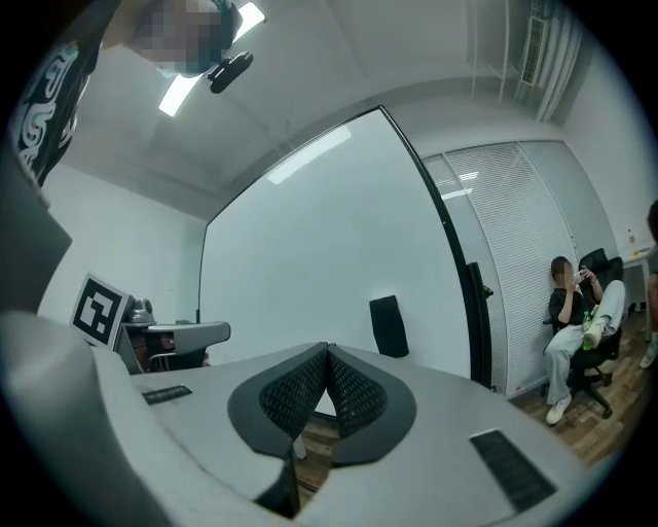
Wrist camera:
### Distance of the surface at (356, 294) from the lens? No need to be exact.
About 12 inches.

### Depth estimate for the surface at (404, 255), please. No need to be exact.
About 11 inches.

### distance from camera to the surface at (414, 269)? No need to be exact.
About 11 inches.

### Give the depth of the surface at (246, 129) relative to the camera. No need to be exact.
About 61 inches.

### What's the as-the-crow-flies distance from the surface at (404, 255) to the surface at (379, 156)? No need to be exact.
About 11 inches.

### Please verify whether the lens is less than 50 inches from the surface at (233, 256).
Yep.

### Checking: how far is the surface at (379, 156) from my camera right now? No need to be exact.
About 14 inches.

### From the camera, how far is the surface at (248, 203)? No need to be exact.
About 24 inches.

